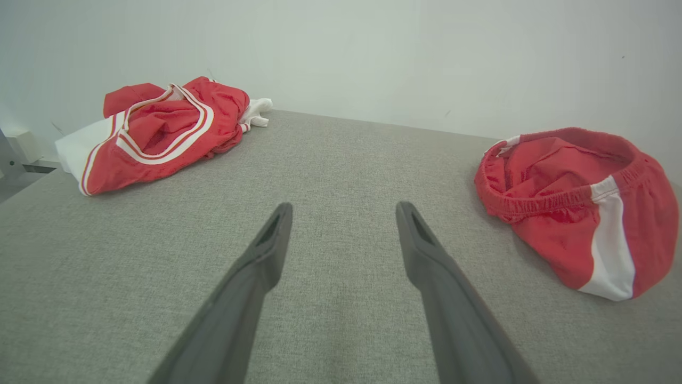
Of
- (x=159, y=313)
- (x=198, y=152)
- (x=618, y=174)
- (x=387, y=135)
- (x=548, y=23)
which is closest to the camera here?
(x=159, y=313)

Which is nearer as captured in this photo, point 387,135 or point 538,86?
point 387,135

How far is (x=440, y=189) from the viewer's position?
11.87 inches

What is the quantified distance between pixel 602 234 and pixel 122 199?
0.434 meters

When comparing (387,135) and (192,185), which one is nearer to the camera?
(192,185)

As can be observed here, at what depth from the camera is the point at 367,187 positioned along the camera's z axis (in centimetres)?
28.9

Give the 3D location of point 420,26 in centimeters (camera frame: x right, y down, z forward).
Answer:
(17.1, -38.8, 55.5)

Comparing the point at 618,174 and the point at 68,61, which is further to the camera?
the point at 68,61

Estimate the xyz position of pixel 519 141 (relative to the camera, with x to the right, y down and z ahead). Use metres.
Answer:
(0.217, -0.078, 0.313)

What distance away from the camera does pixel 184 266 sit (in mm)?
199

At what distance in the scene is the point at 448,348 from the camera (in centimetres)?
6.3

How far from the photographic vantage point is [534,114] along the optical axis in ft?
2.148

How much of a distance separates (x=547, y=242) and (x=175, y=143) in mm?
382

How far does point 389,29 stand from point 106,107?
0.541m

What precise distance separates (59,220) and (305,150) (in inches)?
9.92

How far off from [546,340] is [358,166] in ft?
0.787

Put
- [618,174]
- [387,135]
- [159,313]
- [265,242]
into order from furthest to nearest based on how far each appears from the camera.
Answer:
[387,135], [618,174], [159,313], [265,242]

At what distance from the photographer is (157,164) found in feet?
0.877

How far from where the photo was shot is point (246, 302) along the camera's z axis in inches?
2.68

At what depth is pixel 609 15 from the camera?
52.8 centimetres

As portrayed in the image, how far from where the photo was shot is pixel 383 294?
200mm

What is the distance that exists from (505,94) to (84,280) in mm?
811

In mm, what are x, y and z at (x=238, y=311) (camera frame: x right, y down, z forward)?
(-26, 27, 65)
